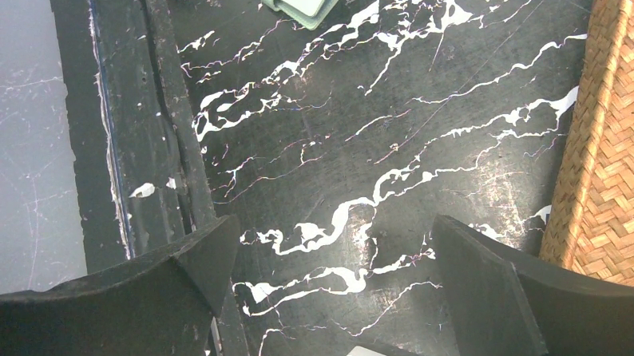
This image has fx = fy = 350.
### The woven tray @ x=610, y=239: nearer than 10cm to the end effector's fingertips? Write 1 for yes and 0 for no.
0

